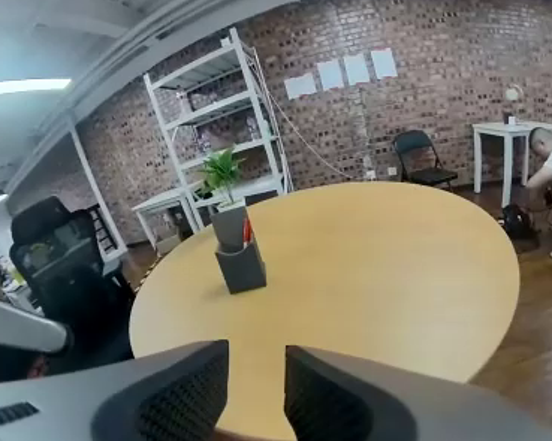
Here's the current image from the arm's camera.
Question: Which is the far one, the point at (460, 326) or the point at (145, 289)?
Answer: Farther: the point at (145, 289)

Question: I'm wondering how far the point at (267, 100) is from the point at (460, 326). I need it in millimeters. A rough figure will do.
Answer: The distance is about 2449 mm.

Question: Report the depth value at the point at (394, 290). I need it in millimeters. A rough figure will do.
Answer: Somewhere near 338 mm.

